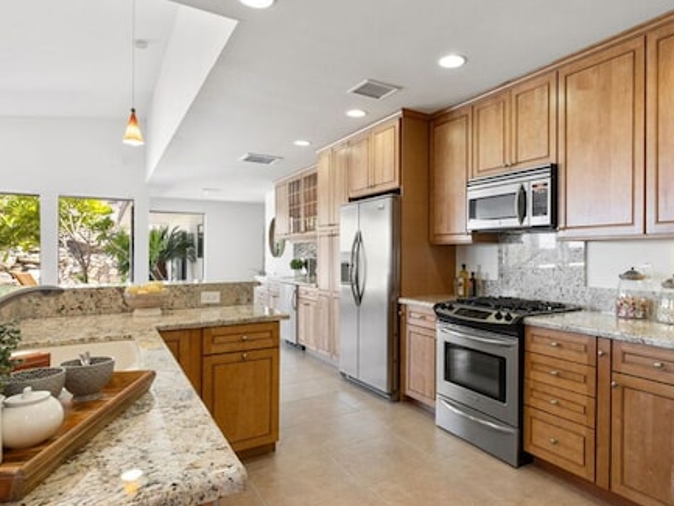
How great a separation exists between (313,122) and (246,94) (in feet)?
2.63

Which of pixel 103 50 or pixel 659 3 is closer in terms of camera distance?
pixel 659 3

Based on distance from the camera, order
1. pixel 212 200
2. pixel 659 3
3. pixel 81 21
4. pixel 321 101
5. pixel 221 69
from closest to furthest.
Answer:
pixel 659 3, pixel 221 69, pixel 321 101, pixel 81 21, pixel 212 200

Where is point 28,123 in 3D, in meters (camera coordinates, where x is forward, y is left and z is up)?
(6.70, 4.12, 1.75)

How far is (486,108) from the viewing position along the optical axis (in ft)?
10.4

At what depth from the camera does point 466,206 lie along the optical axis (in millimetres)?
3342

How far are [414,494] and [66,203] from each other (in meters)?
6.55

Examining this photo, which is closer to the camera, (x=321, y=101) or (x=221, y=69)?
(x=221, y=69)

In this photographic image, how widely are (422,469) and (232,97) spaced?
2.94 meters

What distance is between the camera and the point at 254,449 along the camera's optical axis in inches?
112

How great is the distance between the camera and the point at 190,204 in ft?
33.0

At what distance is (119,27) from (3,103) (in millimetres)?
2924

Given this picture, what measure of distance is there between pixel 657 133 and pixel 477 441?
82.9 inches

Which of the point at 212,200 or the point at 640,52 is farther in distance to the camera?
the point at 212,200

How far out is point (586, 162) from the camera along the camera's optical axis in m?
2.45

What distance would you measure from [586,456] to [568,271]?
125cm

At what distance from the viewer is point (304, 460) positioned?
2.77 meters

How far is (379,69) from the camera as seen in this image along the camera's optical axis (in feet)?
9.52

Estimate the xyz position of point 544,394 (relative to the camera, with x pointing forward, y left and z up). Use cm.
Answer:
(236, -118, -81)

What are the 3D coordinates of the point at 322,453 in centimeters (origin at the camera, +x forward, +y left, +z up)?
(284, 7, -128)

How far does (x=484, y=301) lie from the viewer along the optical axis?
10.0 feet

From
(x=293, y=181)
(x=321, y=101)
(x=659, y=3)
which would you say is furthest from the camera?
(x=293, y=181)

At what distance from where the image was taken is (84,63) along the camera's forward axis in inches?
203
